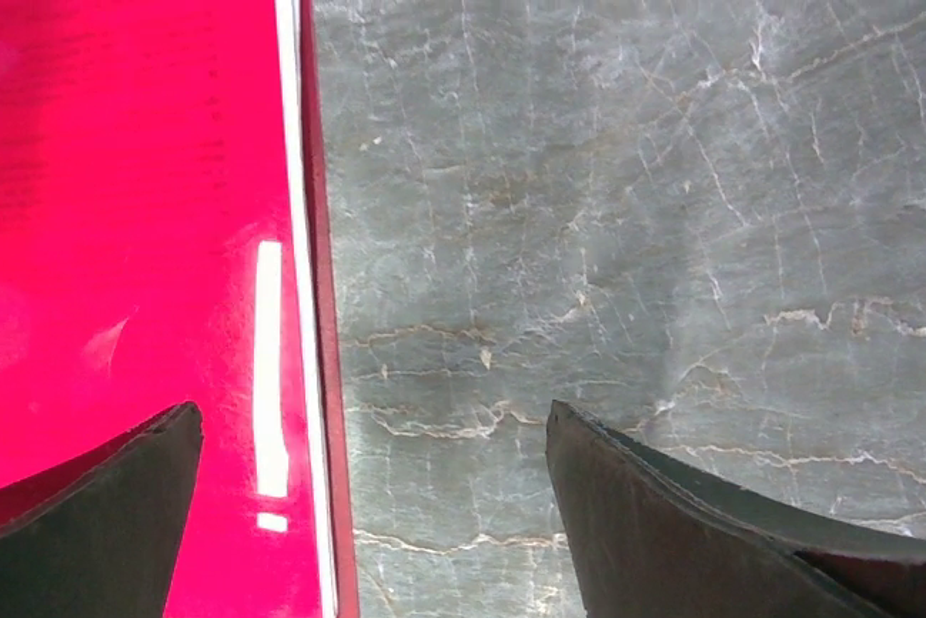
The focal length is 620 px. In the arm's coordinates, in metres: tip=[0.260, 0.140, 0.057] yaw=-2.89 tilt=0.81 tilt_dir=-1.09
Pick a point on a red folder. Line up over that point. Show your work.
Red folder: pixel (70, 279)
Where the gripper would land: (408, 383)
Offset right in the image ≈ -0.118 m
Offset up in the image ≈ 0.034 m
Image right, in the arm's axes = (cos(yaw), sin(yaw)) = (cos(-2.89), sin(-2.89)) = (-0.969, -0.249)
Image up, in the arm's axes = (-sin(yaw), cos(yaw)) = (0.249, -0.969)
Move = offset right * image right + offset up * image up = -0.118 * (-0.969, -0.249) + 0.034 * (0.249, -0.969) = (0.123, -0.004) m
New position = tip + move = (0.260, 0.140) + (0.123, -0.004) = (0.383, 0.136) m
Distance to move = sqrt(0.123^2 + (-0.004)^2) = 0.123 m
Already lined up (within 0.02 m)? 0.123 >= 0.02, so no
